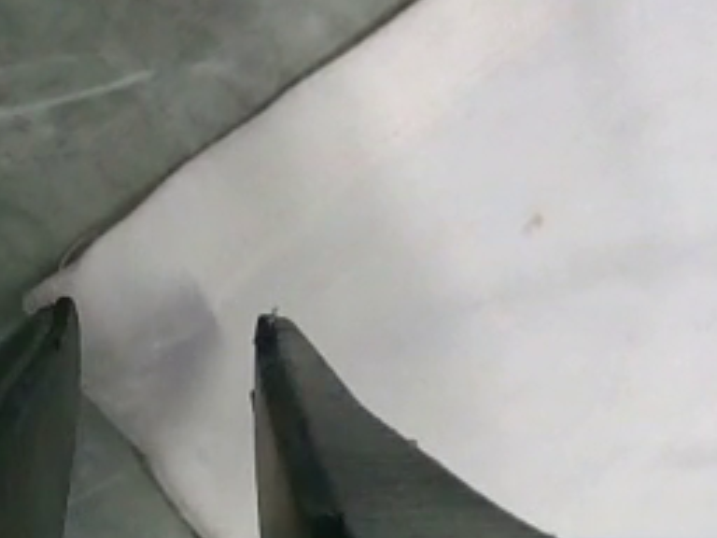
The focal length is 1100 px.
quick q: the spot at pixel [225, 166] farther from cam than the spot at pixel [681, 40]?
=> No
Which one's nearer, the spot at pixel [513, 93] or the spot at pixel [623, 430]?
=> spot at pixel [513, 93]
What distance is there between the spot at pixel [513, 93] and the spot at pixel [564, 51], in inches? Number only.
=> 0.5
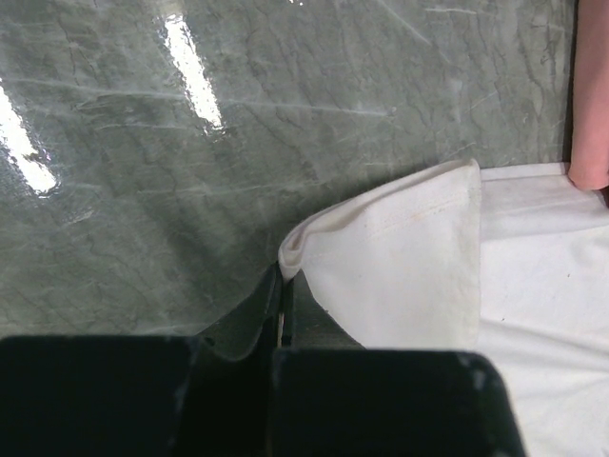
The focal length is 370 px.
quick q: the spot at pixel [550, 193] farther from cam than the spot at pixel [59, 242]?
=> Yes
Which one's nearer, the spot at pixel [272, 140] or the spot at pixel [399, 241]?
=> spot at pixel [272, 140]
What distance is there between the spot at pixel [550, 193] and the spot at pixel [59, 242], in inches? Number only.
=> 10.9
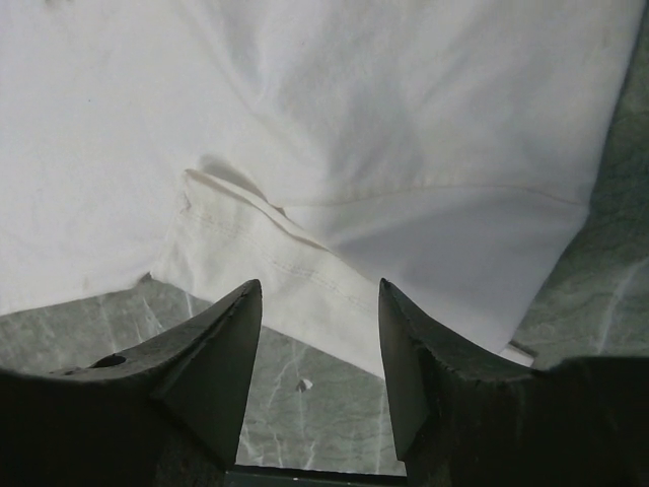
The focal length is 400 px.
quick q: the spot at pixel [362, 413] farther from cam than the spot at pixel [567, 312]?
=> Yes
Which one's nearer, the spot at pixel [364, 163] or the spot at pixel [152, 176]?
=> spot at pixel [364, 163]
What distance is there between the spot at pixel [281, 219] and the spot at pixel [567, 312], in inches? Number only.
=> 5.2
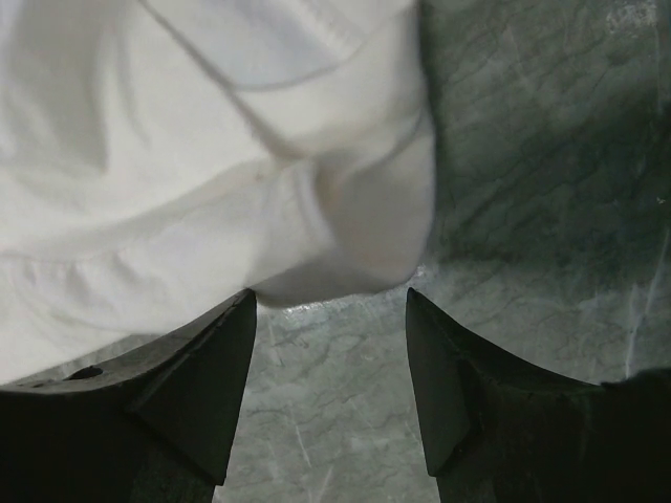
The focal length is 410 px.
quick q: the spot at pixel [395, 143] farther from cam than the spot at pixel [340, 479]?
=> No
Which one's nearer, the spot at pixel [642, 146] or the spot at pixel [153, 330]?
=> spot at pixel [642, 146]
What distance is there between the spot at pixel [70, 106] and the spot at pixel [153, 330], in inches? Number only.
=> 4.7
